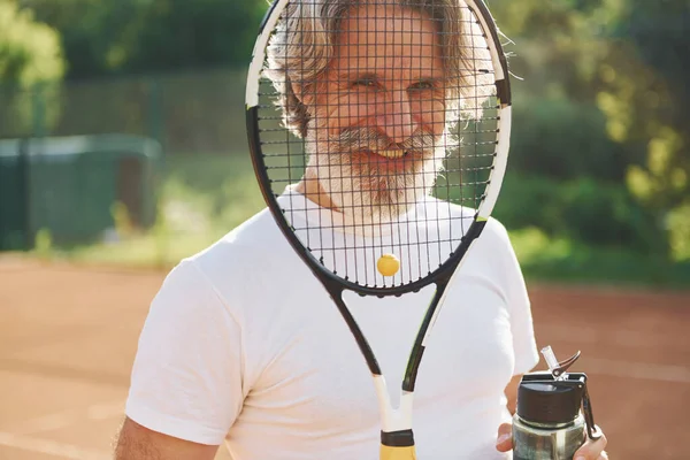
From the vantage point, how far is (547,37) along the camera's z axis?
1778 cm

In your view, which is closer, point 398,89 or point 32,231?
point 398,89

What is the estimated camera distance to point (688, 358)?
6656 mm

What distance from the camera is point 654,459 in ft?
15.2

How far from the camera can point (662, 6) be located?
32.6 feet

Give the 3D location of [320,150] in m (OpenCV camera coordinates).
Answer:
(-0.04, -0.14, 1.57)

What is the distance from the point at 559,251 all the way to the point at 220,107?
5277 millimetres

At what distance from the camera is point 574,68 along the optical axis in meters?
14.9

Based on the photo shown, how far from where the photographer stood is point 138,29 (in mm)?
25562

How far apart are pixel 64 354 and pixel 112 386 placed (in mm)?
1116

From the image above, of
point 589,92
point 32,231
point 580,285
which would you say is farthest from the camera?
point 589,92

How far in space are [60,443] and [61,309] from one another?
4.13 meters

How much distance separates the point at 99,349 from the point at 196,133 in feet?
24.7

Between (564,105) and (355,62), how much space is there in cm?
1343

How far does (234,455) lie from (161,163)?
436 inches

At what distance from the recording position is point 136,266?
11430 millimetres

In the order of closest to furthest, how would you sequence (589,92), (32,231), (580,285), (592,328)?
(592,328)
(580,285)
(32,231)
(589,92)

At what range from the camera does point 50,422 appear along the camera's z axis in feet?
17.0

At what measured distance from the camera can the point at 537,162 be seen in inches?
557

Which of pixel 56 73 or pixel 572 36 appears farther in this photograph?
pixel 56 73

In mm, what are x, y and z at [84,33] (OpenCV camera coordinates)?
(-7341, -5526, 26094)

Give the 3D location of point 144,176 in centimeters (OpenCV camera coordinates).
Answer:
(-274, -73, 1264)

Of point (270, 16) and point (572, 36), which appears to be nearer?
point (270, 16)
